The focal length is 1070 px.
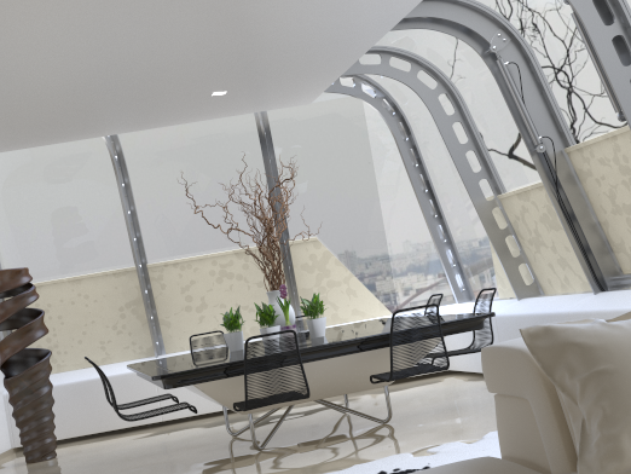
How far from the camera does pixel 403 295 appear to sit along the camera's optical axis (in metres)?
12.0

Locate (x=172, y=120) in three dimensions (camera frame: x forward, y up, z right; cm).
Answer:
(1002, 107, -130)

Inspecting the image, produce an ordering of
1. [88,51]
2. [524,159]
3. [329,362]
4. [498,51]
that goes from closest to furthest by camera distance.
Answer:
[88,51]
[329,362]
[498,51]
[524,159]

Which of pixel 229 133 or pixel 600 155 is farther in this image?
pixel 229 133

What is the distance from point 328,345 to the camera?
743 cm

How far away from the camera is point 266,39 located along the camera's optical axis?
24.5ft

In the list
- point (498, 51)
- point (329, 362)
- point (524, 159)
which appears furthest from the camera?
point (524, 159)

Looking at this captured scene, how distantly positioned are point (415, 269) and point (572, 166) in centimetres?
370

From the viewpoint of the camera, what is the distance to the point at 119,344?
12.0 meters

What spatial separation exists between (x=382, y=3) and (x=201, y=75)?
1.90m

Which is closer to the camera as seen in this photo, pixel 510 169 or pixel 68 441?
pixel 510 169

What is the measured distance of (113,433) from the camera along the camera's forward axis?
38.4 ft

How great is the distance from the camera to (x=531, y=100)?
8461 millimetres

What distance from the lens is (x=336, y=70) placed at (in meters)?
8.91

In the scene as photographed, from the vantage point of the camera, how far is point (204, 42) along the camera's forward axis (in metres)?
7.32

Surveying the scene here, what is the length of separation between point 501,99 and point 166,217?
416 cm

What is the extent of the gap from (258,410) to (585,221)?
2986 mm

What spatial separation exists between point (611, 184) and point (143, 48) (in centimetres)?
358

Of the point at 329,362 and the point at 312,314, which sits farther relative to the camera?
the point at 312,314

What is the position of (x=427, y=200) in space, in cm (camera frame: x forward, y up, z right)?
(1162, 40, 122)

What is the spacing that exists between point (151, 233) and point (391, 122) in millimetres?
2842

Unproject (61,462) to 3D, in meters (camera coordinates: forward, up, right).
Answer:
(9.90, -2.03, -2.28)

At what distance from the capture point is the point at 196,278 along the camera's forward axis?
11805 millimetres
